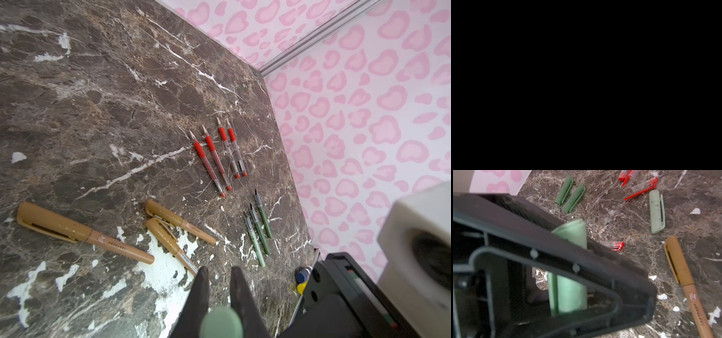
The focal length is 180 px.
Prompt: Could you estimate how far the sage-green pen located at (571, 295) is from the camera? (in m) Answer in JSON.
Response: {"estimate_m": 0.074}

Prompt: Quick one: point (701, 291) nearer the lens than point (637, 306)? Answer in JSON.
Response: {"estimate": false}

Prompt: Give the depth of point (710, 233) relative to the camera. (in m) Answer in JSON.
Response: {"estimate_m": 0.228}

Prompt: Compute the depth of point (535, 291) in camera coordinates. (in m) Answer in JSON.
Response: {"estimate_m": 0.105}

